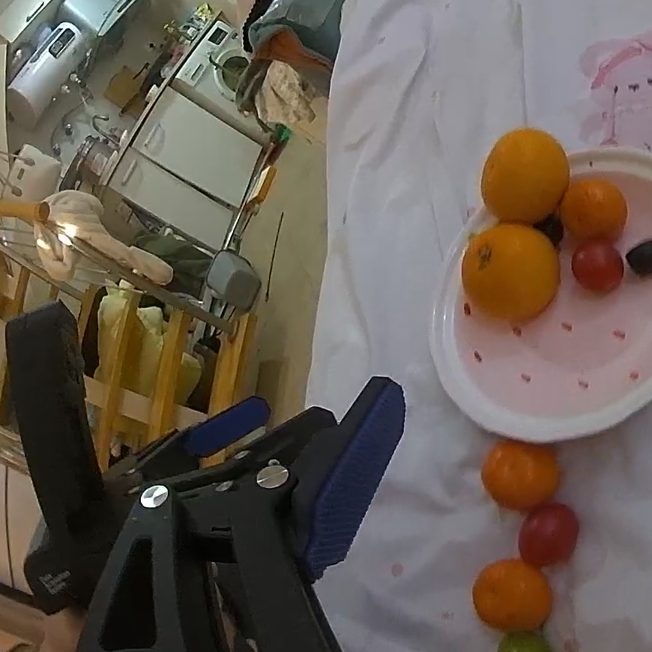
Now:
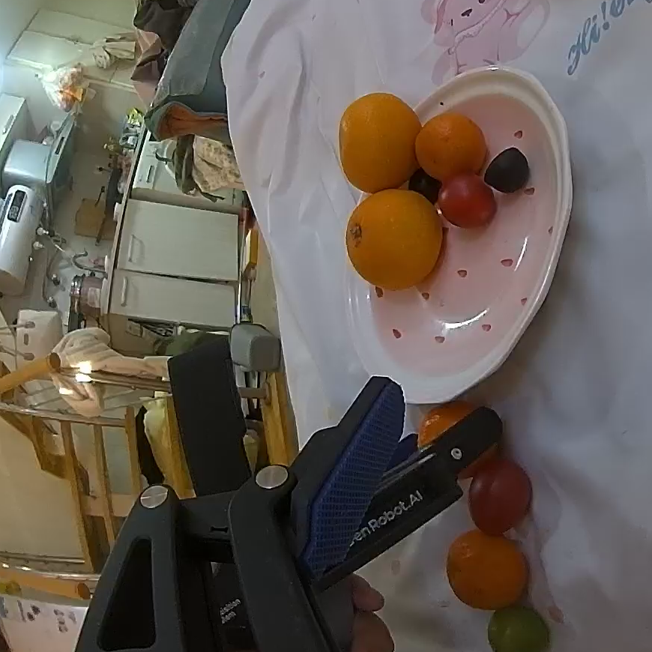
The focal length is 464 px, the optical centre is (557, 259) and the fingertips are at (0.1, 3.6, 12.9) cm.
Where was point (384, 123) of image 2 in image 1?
[543, 165]
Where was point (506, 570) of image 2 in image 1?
[534, 600]
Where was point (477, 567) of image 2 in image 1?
[511, 592]
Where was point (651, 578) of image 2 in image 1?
out of view
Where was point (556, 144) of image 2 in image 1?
out of view
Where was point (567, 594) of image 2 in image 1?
[591, 632]
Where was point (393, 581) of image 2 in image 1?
[389, 583]
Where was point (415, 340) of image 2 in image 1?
[497, 370]
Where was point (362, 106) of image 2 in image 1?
[523, 139]
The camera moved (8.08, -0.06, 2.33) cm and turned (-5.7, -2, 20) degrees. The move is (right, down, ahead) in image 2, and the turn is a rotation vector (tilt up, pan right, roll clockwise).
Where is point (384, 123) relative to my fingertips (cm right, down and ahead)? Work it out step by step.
In image 1: (543, 165)
Lens distortion: too large to triangulate
Estimated depth ≈ 25.7 cm
Right of the camera ≈ -10.4 cm
Down from the camera ≈ -8.2 cm
From the fingertips = (right, down, depth) − fingertips = (-10.4, -8.2, 25.7) − (0.1, 3.6, 12.9) = (-10.5, -11.8, 12.8) cm
Would the fingertips close on that exact spot? no
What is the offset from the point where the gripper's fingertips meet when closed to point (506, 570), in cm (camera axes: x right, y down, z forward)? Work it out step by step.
In image 1: (534, 600)
Lens distortion: too large to triangulate
Estimated depth ≈ 18.7 cm
Right of the camera ≈ -2.4 cm
Down from the camera ≈ 15.1 cm
From the fingertips = (right, down, depth) − fingertips = (-2.4, 15.1, 18.7) − (0.1, 3.6, 12.9) = (-2.5, 11.5, 5.8) cm
Would the fingertips close on that exact spot? no
